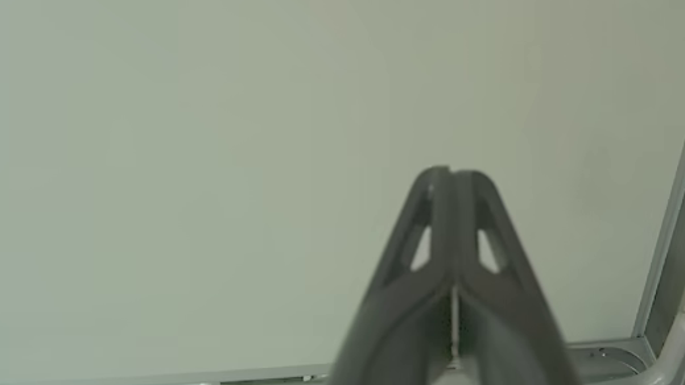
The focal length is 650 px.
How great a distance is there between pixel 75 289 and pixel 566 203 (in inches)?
26.39

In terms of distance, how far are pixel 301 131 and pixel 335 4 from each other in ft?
0.539

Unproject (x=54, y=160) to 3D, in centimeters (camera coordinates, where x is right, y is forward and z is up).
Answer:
(-33.2, 80.5, 4.0)

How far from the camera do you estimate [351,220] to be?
2.830 feet

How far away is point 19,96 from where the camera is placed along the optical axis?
75.5 cm

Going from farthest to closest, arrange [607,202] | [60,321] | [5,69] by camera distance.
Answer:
[60,321]
[607,202]
[5,69]

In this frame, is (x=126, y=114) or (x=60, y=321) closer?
(x=126, y=114)

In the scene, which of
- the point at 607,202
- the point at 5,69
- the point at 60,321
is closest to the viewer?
the point at 5,69

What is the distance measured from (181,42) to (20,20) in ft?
0.526

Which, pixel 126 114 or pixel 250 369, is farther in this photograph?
pixel 250 369

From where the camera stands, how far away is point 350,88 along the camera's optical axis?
0.748 meters

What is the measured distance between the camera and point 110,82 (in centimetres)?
74.5

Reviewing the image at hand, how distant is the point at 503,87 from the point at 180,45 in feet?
1.203

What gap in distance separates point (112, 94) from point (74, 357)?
463 millimetres

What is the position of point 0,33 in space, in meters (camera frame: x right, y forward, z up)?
(-0.354, 0.711, 0.168)

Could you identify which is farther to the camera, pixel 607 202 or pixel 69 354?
pixel 69 354

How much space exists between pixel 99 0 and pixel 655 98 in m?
0.636

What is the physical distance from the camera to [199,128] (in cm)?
78.2

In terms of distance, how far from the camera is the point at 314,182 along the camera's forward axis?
0.827 metres

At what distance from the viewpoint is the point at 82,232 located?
87.5 cm

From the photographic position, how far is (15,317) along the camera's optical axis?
97.1 cm

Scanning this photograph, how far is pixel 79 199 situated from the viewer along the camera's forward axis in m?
0.842

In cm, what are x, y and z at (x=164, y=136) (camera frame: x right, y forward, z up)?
(-20.4, 78.7, 6.7)
